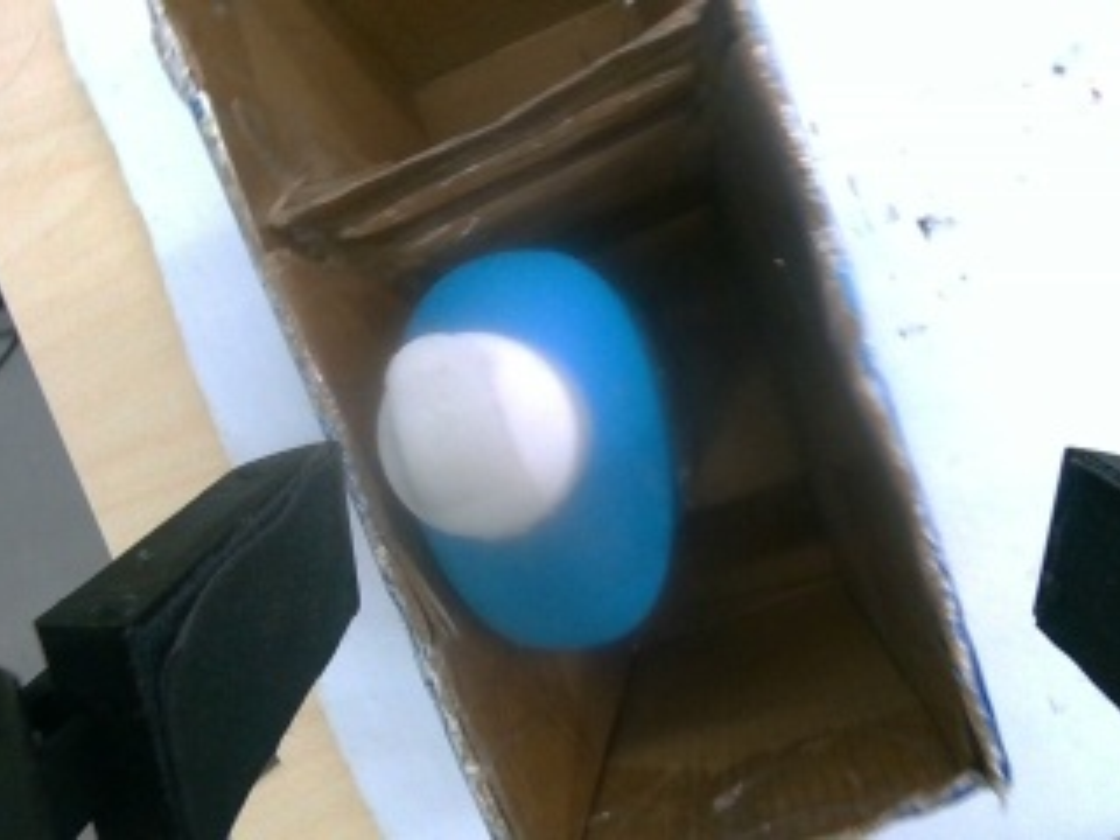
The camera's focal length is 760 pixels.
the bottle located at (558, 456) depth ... 118 mm
